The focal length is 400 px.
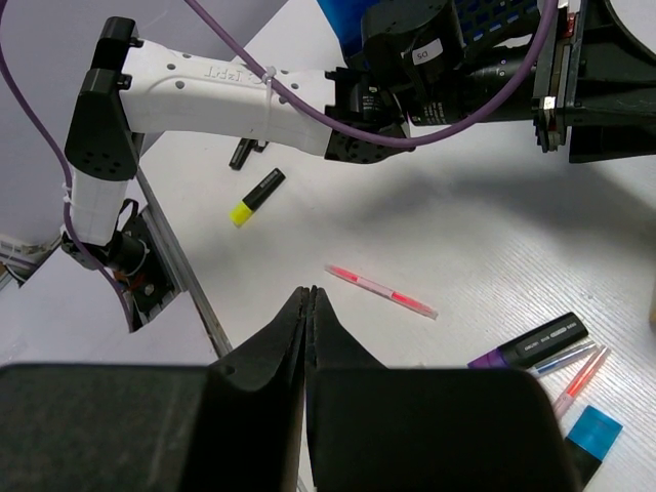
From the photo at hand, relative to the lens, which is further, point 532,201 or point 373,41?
point 532,201

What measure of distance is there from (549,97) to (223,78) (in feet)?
0.86

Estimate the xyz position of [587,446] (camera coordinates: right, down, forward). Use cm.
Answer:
(20.3, 15.2, 31.1)

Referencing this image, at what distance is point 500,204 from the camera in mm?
434

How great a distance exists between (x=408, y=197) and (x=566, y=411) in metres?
0.28

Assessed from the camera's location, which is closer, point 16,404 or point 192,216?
point 16,404

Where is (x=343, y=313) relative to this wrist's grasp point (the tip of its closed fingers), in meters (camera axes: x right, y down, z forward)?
(0.025, 0.055, 0.324)

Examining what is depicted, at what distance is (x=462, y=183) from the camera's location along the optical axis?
466mm

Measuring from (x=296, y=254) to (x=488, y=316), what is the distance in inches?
10.06

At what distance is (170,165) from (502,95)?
65.6 centimetres

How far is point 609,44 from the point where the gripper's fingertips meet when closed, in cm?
27.4

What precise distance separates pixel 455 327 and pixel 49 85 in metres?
0.80

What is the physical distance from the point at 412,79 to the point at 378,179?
21.4cm

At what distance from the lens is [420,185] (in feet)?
1.62

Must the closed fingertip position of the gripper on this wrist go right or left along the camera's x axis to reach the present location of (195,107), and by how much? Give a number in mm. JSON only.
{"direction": "left", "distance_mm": 112}

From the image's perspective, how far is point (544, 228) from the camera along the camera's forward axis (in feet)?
1.32

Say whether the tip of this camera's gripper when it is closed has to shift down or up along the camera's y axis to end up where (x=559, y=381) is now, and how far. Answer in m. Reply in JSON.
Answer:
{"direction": "down", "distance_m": 0.097}

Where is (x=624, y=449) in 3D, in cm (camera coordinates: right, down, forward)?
(23.1, 15.4, 31.0)

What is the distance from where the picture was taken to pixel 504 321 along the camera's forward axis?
0.39 metres

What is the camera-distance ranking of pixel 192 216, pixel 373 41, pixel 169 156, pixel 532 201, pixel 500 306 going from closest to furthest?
pixel 373 41 < pixel 500 306 < pixel 532 201 < pixel 192 216 < pixel 169 156

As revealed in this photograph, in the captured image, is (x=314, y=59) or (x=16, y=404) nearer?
(x=16, y=404)

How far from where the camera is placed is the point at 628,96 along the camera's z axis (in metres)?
0.26

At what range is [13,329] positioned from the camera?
0.82 m

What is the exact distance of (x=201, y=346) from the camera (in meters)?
0.56

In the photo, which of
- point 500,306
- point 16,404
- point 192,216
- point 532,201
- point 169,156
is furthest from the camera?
point 169,156

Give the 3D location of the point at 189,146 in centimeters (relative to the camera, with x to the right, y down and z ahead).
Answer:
(-26.9, -20.5, 77.3)

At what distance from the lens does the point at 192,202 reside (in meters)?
0.70
